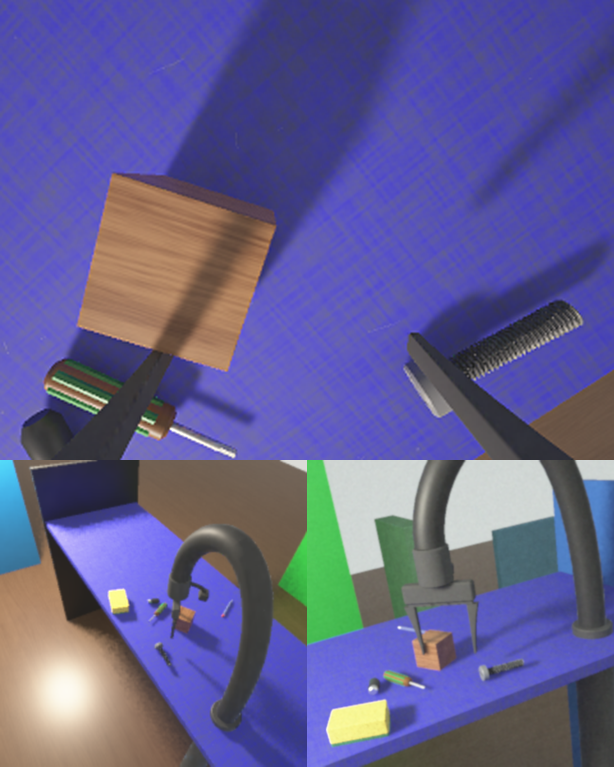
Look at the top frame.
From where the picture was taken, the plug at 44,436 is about 16.7 cm away.
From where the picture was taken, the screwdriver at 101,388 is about 17.2 cm away.
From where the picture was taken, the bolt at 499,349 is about 19.1 cm away.
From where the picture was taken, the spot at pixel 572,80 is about 19.5 cm away.
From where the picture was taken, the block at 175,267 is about 12.1 cm away.
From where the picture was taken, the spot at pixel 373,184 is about 19.0 cm away.
